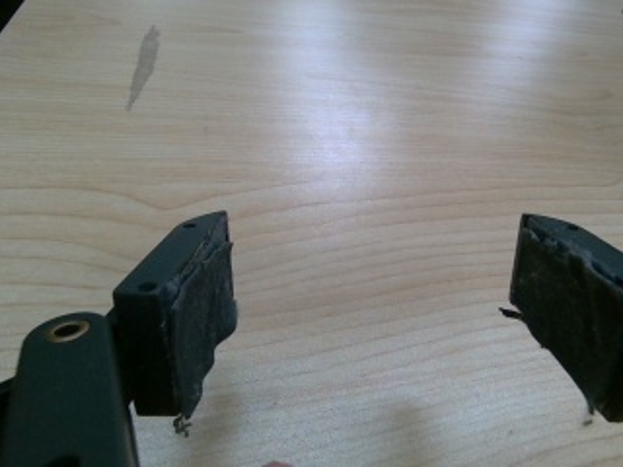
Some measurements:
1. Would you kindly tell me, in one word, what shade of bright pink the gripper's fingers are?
Black
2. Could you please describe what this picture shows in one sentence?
Two dark gripper fingers with worn, ragged pads are held open above a light wood-grain surface that has a grey mark on it.
3. Please tell me the depth of the wooden table at (357, 125) as seen from the camera. Use metres. Reply in plain English.
It's roughly 0.215 meters from the lens.
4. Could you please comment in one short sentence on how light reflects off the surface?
Soft, pale glare reflects off the upper part of the surface.
5. How far away from the viewer does pixel (78, 170) sit in metres? Reply in plain English.
Estimated at 0.168 meters.
6. How much is the distance from pixel (43, 43) to the wooden table at (357, 125) in metres? Reply in plain English.
About 0.171 meters apart.
7. Pixel (172, 399) nearer to the lens than pixel (127, 30)? (yes/no)
Yes.
